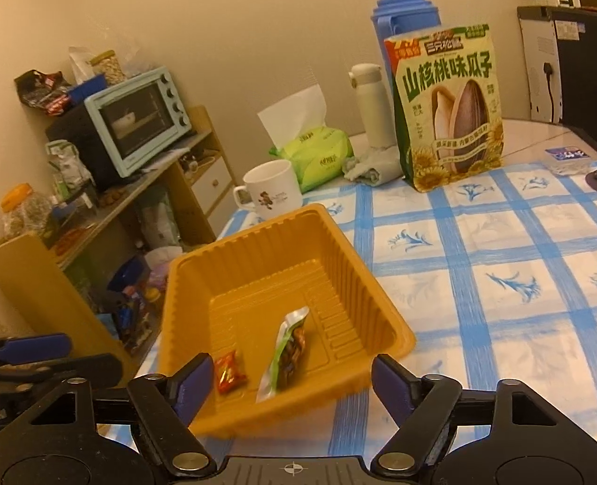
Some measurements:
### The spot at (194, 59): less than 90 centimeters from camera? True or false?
False

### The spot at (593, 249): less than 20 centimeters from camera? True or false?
False

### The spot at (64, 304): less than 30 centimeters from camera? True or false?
False

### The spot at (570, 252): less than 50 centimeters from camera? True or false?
True

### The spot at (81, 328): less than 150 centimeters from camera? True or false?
True

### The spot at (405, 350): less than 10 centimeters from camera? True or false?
False

